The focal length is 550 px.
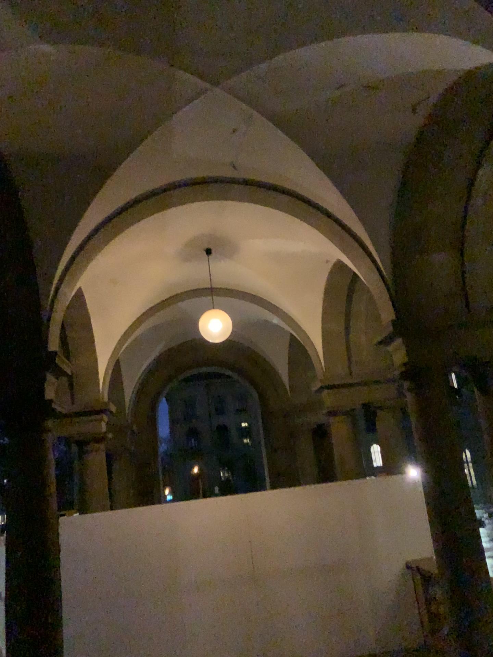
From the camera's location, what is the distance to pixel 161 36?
3.48 metres

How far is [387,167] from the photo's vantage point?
15.9 feet

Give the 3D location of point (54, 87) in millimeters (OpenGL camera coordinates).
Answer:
(-1273, 1558, -3637)

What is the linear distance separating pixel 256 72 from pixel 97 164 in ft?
5.08

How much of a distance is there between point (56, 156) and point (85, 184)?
0.44 m

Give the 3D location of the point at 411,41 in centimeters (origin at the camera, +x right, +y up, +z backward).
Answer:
(105, 178, -346)

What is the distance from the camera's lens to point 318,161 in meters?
4.99

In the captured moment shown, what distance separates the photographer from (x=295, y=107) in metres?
4.32

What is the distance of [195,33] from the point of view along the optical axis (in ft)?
11.7

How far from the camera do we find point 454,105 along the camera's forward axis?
4.11 meters

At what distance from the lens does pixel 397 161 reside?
4.76m

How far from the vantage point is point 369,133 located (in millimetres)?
4516

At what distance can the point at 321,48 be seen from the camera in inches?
146

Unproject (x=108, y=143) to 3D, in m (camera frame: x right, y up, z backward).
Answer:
(-1.11, 1.44, -4.42)
